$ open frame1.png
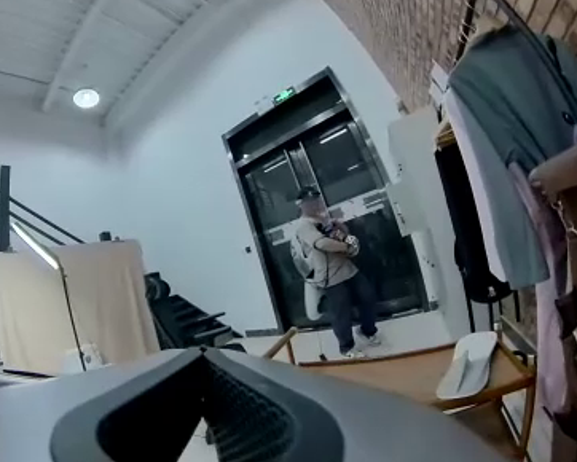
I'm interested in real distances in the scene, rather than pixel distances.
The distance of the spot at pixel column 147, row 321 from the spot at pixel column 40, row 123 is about 471cm.
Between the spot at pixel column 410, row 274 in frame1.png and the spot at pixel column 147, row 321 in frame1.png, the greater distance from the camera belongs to the spot at pixel column 410, row 274 in frame1.png.
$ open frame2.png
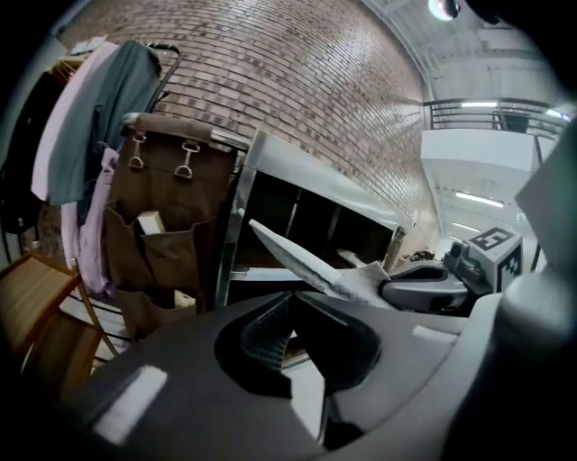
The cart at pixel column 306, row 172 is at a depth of 29cm.
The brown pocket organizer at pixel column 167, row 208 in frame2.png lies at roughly 21cm from the camera.
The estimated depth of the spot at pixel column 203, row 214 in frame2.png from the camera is 25cm.
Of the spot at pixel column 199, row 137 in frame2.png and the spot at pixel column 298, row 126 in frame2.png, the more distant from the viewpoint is the spot at pixel column 298, row 126 in frame2.png.
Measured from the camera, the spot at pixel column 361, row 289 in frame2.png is 14cm away.
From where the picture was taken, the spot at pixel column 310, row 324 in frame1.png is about 344cm away.
